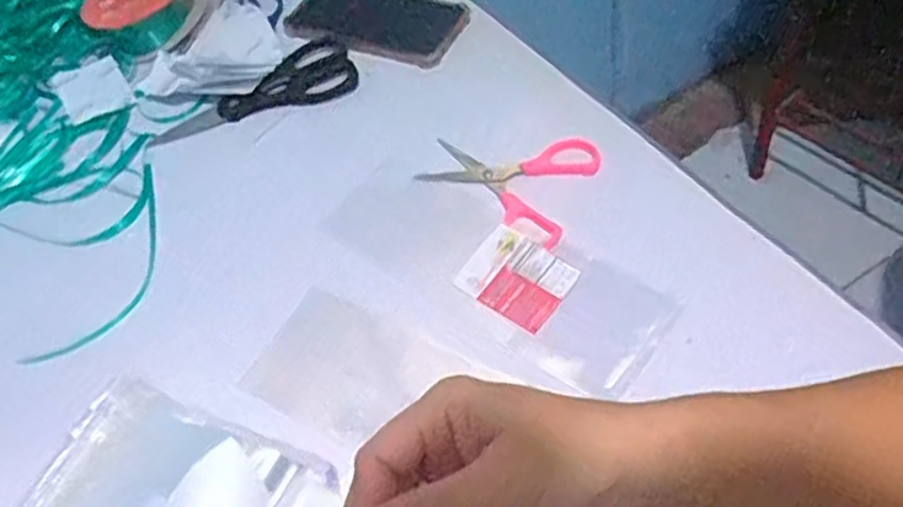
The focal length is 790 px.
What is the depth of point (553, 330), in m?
0.562
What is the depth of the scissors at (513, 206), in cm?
60.8
